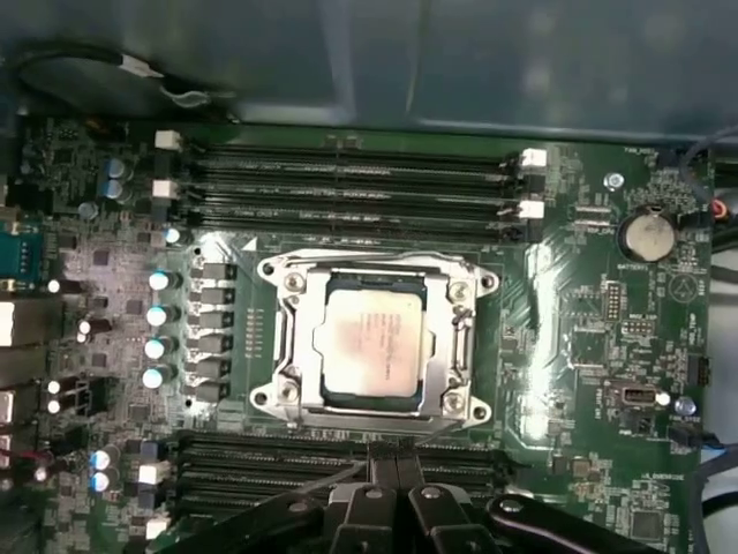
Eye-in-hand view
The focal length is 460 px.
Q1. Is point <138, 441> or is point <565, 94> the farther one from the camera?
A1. point <138, 441>

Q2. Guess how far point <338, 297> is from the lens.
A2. 18.9 cm

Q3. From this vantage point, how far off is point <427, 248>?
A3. 19.5 cm

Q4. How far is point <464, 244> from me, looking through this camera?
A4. 19.5 cm

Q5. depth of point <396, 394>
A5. 18.8 cm

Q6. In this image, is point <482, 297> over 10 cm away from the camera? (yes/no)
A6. yes

